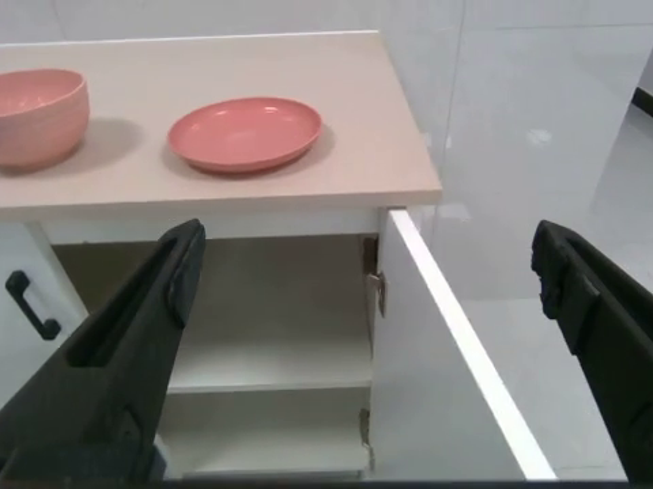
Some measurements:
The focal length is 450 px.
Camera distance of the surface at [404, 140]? 49.4 cm
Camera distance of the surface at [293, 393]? 92.9 cm
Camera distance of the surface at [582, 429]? 97.9 cm
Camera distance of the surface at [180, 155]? 45.6 cm
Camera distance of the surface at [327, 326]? 74.6 cm
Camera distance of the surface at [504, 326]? 119.2 cm
